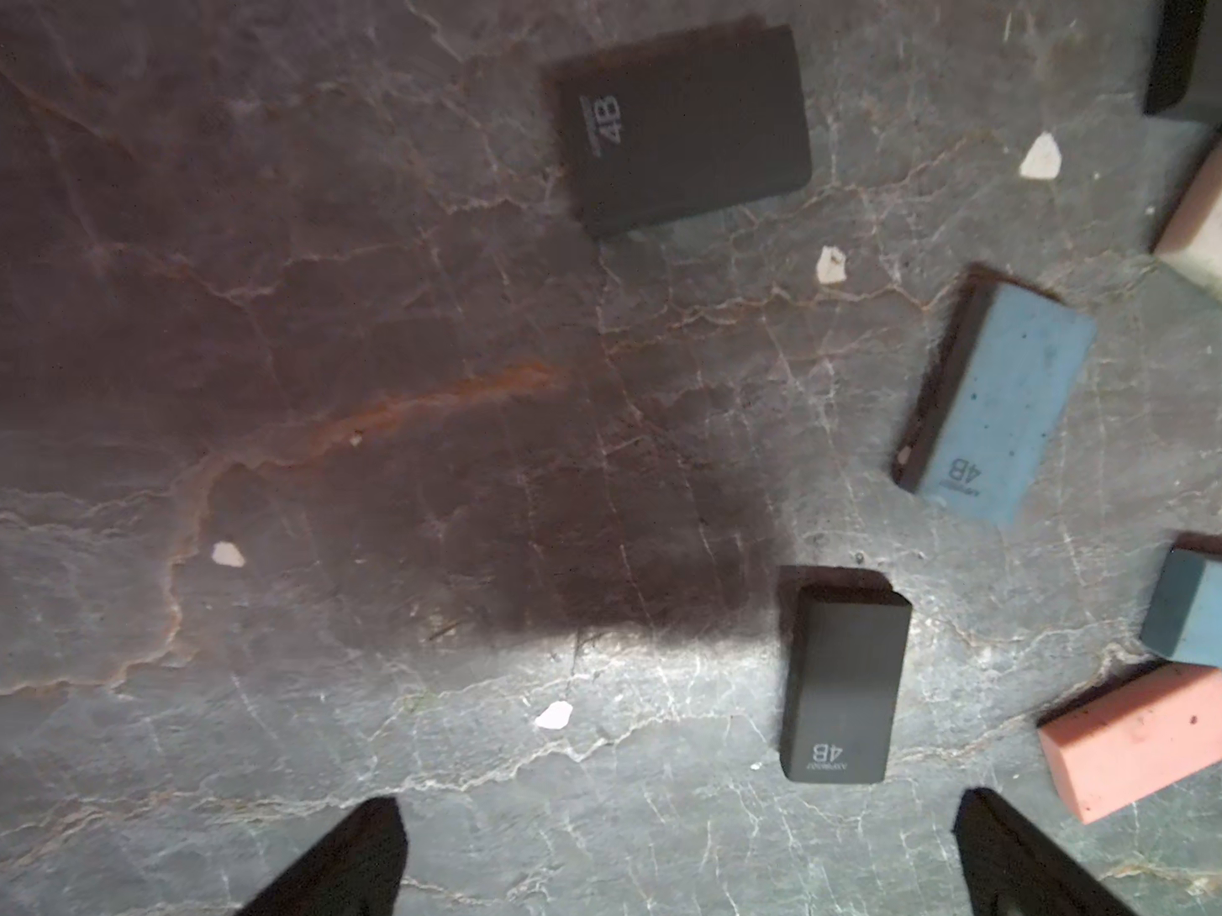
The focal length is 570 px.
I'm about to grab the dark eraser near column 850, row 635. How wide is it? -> About 1.0 inches
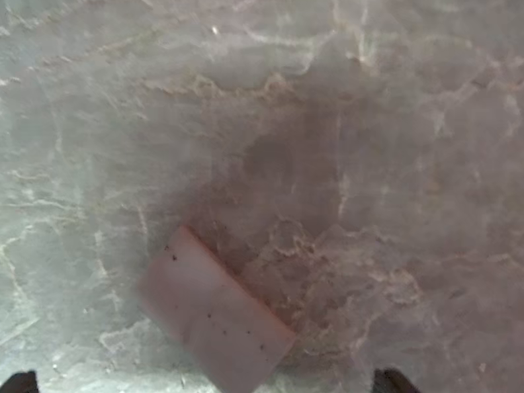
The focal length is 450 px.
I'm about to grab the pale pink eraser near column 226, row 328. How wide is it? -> About 1.0 inches
